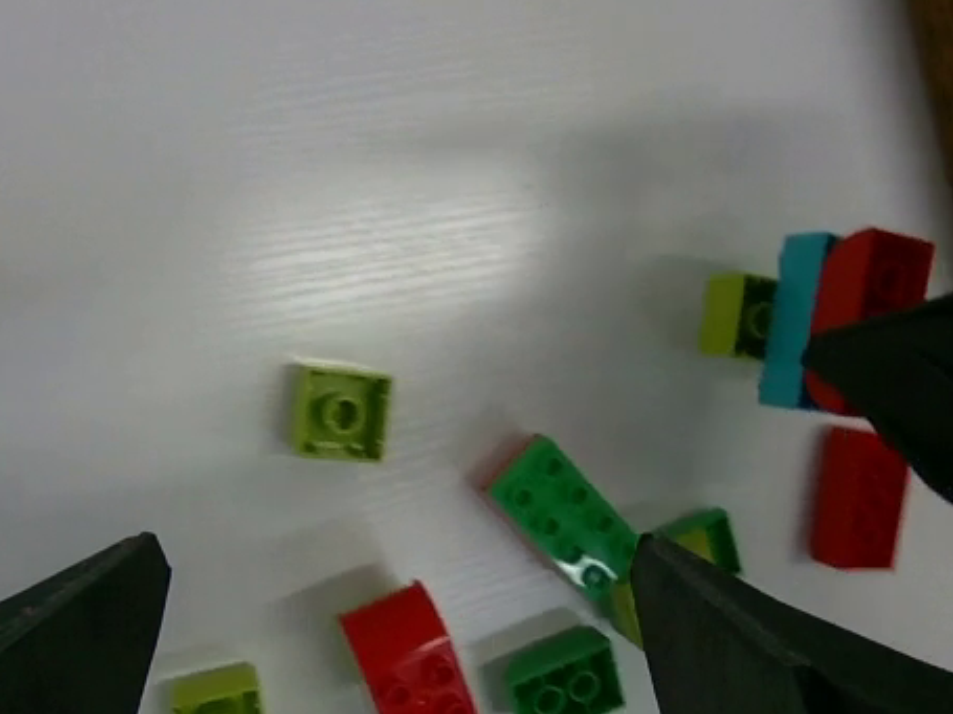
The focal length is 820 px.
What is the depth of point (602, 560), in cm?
31.8
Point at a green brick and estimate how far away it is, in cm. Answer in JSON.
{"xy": [218, 702], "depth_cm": 29.5}
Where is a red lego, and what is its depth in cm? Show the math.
Pixel: (399, 637)
Edge pixels: (371, 693), (455, 659)
Size in the image = sqrt((455 - 371)^2 + (693 - 659)^2) = 91 px
Physical size: about 2.9 cm
Distance from the camera = focal length * physical size / size in the image = 820 * 2.9 / 91 = 26.1 cm
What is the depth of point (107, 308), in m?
0.276
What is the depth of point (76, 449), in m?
0.280
